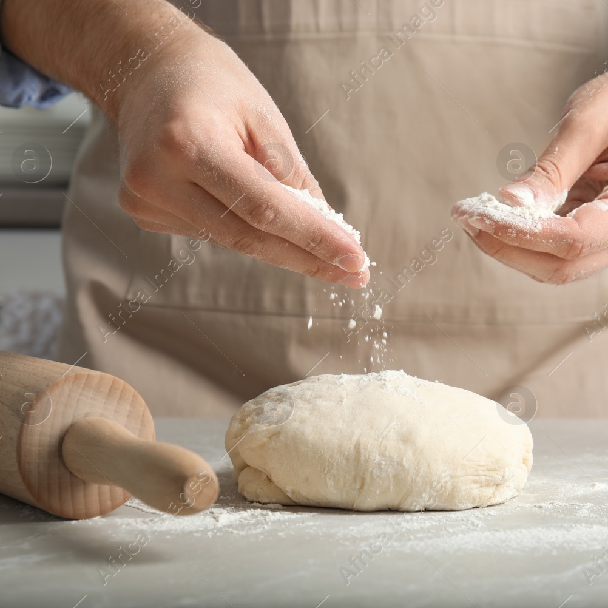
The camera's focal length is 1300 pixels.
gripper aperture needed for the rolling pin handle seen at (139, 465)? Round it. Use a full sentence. The real-world width of the rolling pin handle seen at (139, 465) is close to 1 inch.
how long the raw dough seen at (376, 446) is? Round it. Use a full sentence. Taking its longest dimension, the raw dough seen at (376, 446) measures about 7 inches.
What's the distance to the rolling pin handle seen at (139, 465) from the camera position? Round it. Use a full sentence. The camera's distance to the rolling pin handle seen at (139, 465) comes out to 27 inches.
